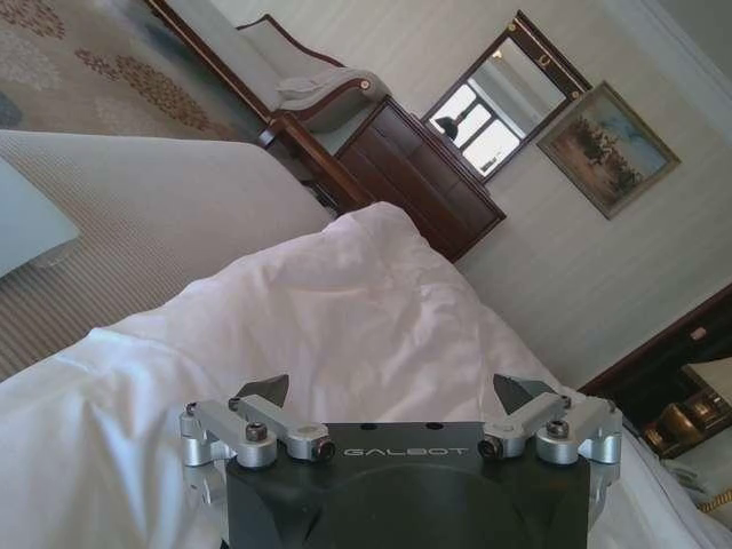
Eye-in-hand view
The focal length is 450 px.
Is the spot at pixel (669, 336) less than 6 ft from the camera?
(1) Yes
(2) No
Answer: 2
So which is further, the spot at pixel (34, 223) or the white duvet at (344, 321)?
(1) the white duvet at (344, 321)
(2) the spot at pixel (34, 223)
Answer: 1
Would you say the spot at pixel (388, 230) sits under 11 ft away from the camera?
(1) Yes
(2) No
Answer: 1
In the actual world, the white duvet at (344, 321) is how far from the spot at pixel (557, 70)?
(1) 10.5 ft
(2) 23.1 ft
(3) 4.8 ft
Answer: 1
Let me know the depth of the spot at pixel (695, 175).
(1) 5.4 ft
(2) 10.5 ft
Answer: 2
From the spot at pixel (153, 300), how far is the spot at pixel (34, 223)?
(1) 0.9 ft
(2) 0.4 ft
(3) 0.6 ft
Answer: 3
Looking at this photo, is the spot at pixel (153, 300) or the spot at pixel (557, 70) farther from where the picture was taken?
(1) the spot at pixel (557, 70)
(2) the spot at pixel (153, 300)
Answer: 1
